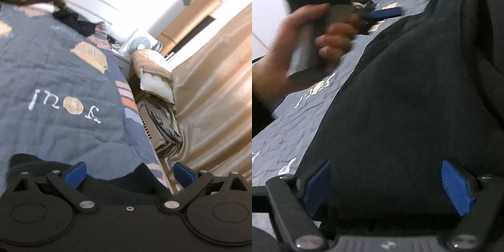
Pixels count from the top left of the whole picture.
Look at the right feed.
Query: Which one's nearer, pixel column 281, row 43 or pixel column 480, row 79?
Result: pixel column 480, row 79
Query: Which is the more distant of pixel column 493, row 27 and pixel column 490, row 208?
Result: pixel column 493, row 27
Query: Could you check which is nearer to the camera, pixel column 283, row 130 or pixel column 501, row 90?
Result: pixel column 501, row 90
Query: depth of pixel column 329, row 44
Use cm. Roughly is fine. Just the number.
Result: 30
